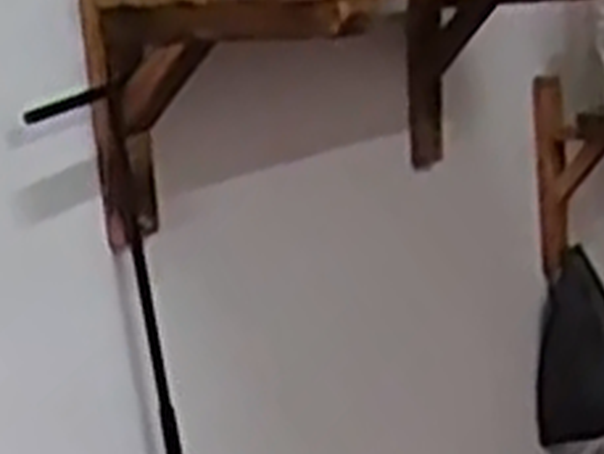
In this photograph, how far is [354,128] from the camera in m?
1.640

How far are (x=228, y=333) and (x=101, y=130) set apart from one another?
498 millimetres

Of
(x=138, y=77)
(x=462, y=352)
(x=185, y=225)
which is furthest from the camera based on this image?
(x=462, y=352)

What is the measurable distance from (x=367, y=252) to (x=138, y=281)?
54.9 centimetres

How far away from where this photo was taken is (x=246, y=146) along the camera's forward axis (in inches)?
62.00

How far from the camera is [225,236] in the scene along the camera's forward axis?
1.592 meters

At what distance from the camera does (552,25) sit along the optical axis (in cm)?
189.3

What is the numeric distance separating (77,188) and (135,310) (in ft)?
0.354

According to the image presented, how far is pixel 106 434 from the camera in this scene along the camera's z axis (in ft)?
3.930

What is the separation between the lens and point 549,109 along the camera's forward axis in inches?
74.94

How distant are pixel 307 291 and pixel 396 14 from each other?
12.12 inches

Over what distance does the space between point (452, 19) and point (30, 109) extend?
0.620 m

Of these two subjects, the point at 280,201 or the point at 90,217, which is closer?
the point at 90,217

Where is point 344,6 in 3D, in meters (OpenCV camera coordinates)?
(0.028, -0.146, 1.043)

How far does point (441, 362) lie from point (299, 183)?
0.930 feet

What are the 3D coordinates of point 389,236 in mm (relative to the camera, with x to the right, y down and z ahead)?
(96, 10, 1698)

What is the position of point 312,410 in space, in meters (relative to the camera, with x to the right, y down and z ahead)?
(0.011, 0.202, 1.692)

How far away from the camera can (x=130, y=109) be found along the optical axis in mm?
1159

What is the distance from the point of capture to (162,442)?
1229mm

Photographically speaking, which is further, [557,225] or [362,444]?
[557,225]

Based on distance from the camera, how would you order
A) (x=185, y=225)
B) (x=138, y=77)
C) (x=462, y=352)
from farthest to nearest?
1. (x=462, y=352)
2. (x=185, y=225)
3. (x=138, y=77)

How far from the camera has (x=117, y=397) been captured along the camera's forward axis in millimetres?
1198
